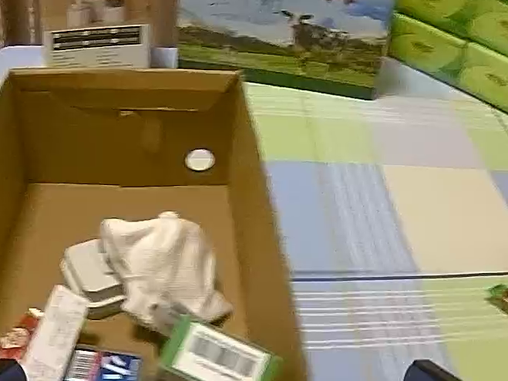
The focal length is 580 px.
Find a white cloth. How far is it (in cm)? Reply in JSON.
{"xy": [167, 264], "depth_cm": 41.8}
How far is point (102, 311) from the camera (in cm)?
43.9
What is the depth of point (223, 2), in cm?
69.8
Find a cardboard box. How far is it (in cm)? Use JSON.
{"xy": [94, 266], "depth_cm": 44.9}
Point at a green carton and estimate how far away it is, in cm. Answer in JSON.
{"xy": [221, 355], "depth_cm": 28.5}
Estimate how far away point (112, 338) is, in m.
0.431
